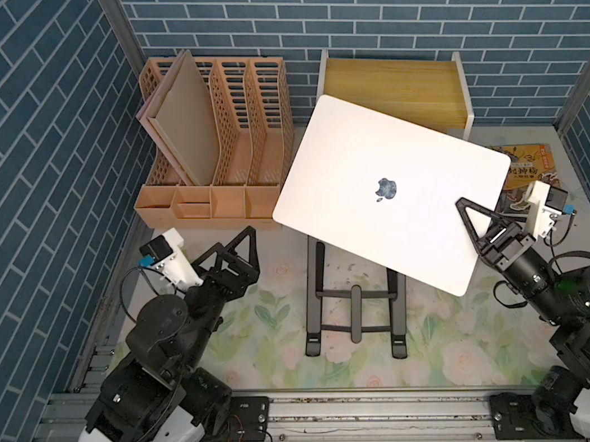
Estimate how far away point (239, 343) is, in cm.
83.8
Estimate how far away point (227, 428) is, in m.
0.730
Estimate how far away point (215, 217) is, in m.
0.990
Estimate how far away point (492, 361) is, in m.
0.822
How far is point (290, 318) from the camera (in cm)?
87.3
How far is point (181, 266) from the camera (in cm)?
58.3
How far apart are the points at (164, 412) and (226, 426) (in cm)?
28.3
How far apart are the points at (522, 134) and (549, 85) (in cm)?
15.6
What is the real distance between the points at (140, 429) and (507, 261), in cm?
48.0
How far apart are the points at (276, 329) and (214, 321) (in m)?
0.316
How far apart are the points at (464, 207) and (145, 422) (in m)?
0.474
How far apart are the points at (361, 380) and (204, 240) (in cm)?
48.5
